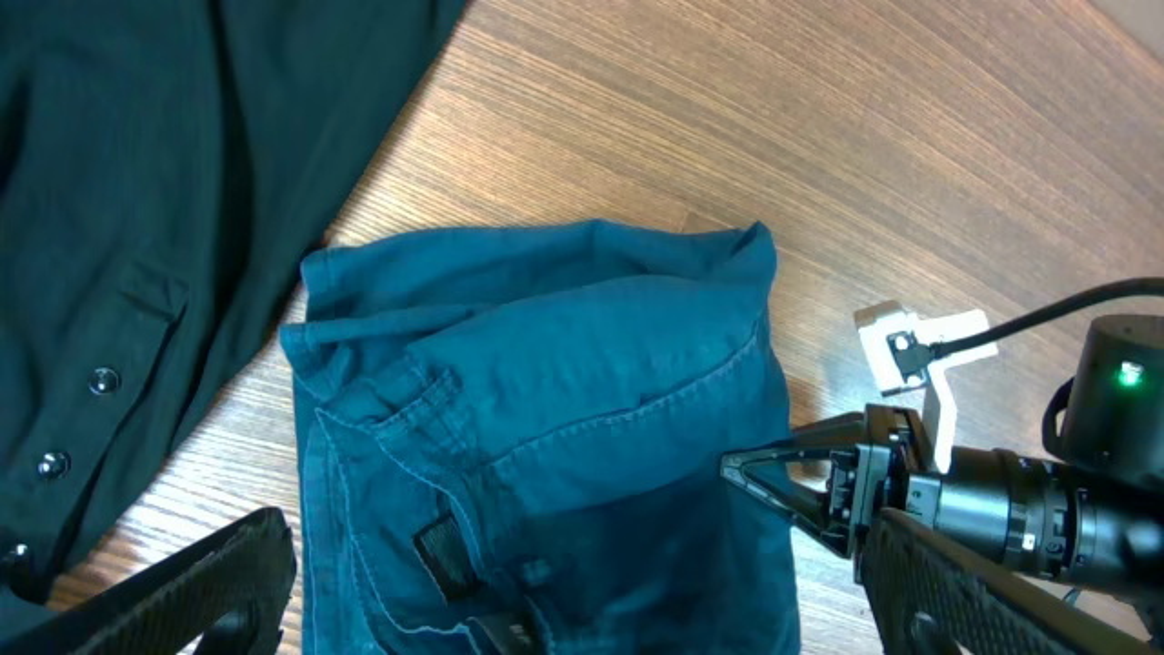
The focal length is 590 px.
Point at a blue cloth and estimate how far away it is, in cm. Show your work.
Position in the image: (535, 366)
Endpoints: (300, 453), (789, 432)
Apparent size = √((789 − 300)² + (453 − 432)²) = 489 px
Real size ≈ 25.7 cm
Depth = focal length × real size / apparent size = 590 × 25.7 / 489 = 31.0 cm
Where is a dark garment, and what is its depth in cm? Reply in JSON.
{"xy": [200, 111], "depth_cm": 25.3}
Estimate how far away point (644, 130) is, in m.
0.329
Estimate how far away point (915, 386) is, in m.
0.276
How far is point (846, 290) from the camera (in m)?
0.376
